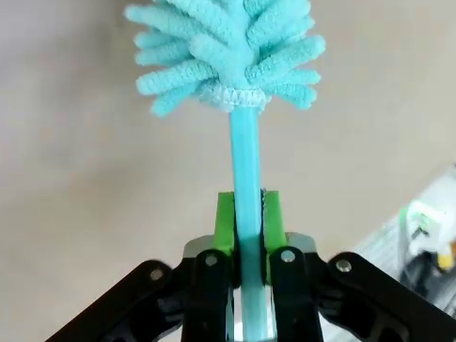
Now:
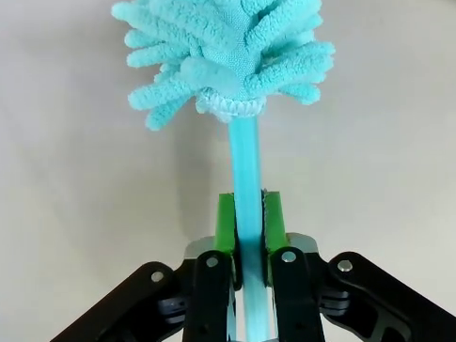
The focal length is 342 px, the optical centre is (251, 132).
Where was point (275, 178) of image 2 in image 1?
[61, 77]
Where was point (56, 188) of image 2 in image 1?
out of view
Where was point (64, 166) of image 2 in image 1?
out of view
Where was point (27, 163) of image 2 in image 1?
out of view
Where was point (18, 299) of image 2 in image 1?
out of view
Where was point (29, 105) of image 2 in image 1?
out of view
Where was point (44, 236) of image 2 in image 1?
out of view
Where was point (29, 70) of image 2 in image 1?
out of view
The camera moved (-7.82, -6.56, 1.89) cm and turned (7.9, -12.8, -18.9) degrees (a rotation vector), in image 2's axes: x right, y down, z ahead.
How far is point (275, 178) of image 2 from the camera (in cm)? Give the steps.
In image 1: (61, 77)
Lens distortion: too large to triangulate
Depth by eye ≈ 20.6 cm
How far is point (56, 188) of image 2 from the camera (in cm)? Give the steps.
In image 1: out of view, so can't triangulate
Depth by eye ≈ 17.4 cm
